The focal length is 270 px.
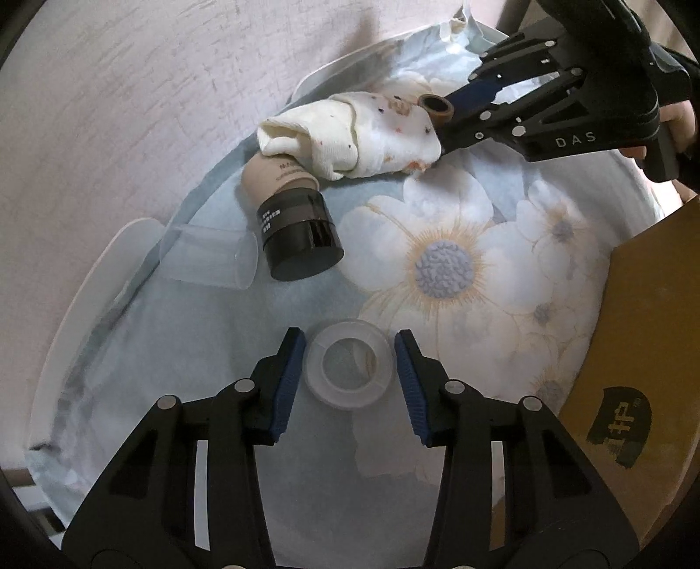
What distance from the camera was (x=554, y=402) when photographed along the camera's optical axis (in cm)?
11.8

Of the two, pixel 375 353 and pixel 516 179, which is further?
pixel 516 179

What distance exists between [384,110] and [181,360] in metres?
0.167

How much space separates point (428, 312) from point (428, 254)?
0.098 ft

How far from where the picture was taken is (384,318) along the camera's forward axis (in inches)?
4.91

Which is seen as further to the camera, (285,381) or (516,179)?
(516,179)

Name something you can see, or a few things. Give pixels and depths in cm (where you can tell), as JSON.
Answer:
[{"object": "white tray", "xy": [110, 272]}, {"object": "speckled white rag", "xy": [350, 131], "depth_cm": 11.6}, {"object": "cardboard box", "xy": [648, 372]}, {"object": "black cap", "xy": [298, 232], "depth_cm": 11.0}, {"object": "clear tape ring", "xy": [348, 396]}, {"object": "floral cloth", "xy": [438, 272], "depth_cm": 13.1}]

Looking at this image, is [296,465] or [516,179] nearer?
[296,465]

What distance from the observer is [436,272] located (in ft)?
0.428

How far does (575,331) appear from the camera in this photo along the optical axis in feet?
0.426

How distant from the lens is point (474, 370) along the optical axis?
0.121m

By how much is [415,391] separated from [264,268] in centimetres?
8.9

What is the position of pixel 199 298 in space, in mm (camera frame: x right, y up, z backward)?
(-75, -7, -122)

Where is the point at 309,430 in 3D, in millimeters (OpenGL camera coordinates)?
(-18, -67, -109)

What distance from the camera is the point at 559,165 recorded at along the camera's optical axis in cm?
16.2

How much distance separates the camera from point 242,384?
0.253 feet

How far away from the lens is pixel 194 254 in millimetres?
126

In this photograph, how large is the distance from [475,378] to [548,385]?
0.059 m
